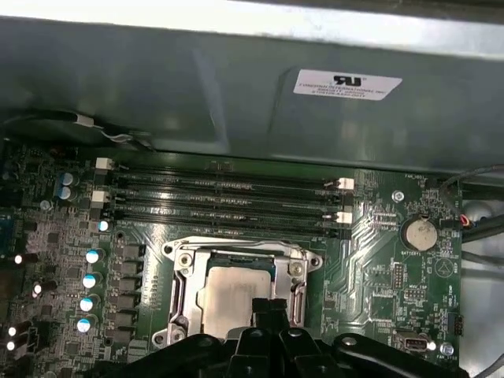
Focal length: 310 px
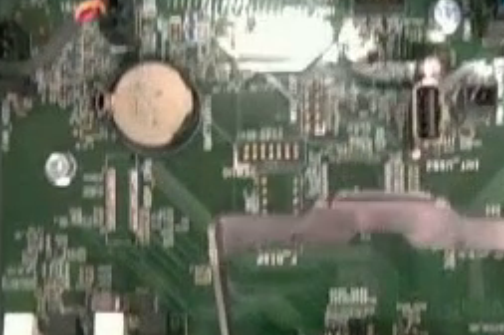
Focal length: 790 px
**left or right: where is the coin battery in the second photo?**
left

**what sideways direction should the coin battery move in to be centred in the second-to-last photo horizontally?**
left

